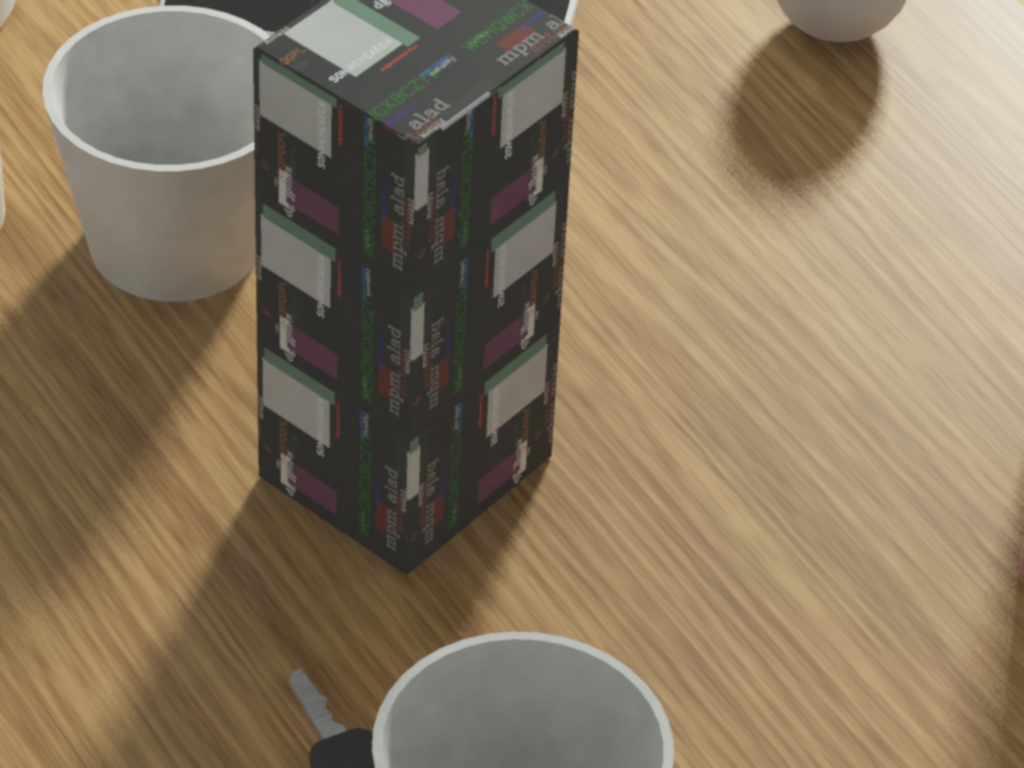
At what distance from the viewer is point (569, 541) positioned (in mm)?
1311

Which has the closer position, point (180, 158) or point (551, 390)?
point (551, 390)

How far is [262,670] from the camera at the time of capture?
1.26m

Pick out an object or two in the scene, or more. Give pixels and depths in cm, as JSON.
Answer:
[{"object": "cup", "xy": [160, 116], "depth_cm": 141.1}]

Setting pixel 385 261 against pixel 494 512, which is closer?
pixel 385 261

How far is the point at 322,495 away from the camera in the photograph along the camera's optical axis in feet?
4.28

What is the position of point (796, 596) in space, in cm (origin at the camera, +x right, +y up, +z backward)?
(9.7, -7.2, -129.7)

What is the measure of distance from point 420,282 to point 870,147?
0.32 metres

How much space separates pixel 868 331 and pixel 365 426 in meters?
0.22

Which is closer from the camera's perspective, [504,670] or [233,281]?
[504,670]

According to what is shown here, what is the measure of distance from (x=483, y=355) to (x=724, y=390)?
0.448 ft

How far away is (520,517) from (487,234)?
0.445ft

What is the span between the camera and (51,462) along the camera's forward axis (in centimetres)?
132.9

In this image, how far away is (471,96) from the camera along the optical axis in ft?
3.86

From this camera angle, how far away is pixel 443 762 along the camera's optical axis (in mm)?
1188

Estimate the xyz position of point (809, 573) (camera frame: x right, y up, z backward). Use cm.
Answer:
(10.2, -6.5, -130.5)

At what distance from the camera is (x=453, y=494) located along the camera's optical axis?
4.244ft

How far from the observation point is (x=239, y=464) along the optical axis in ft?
4.37
